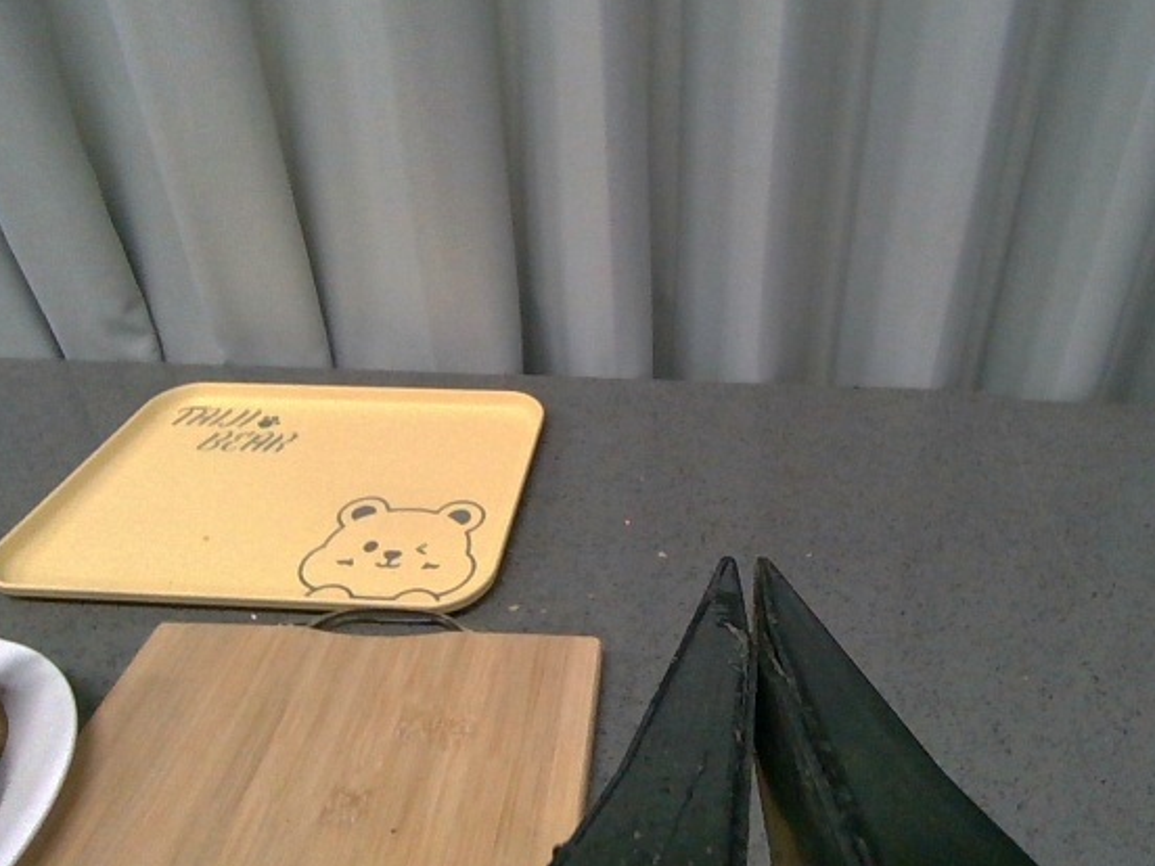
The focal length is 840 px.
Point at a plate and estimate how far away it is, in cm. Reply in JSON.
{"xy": [21, 785], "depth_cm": 36.1}
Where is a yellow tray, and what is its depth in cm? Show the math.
Pixel: (237, 492)
Edge pixels: (57, 489), (515, 503)
Apparent size = sqrt((515 - 57)^2 + (503 - 489)^2) = 458 px
Actual size: about 31.4 cm
Distance from the camera = focal length * actual size / apparent size = 840 * 31.4 / 458 = 57.6 cm
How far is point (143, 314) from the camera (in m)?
0.716
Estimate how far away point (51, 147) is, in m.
0.620
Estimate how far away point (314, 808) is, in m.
0.359
